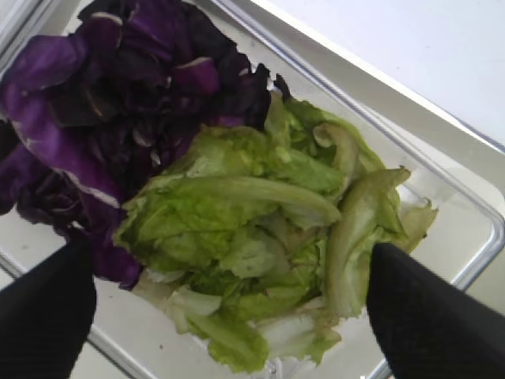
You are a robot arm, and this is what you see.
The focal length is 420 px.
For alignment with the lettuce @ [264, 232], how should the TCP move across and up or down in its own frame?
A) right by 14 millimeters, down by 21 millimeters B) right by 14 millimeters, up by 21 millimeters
A
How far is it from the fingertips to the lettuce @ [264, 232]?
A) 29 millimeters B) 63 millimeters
B
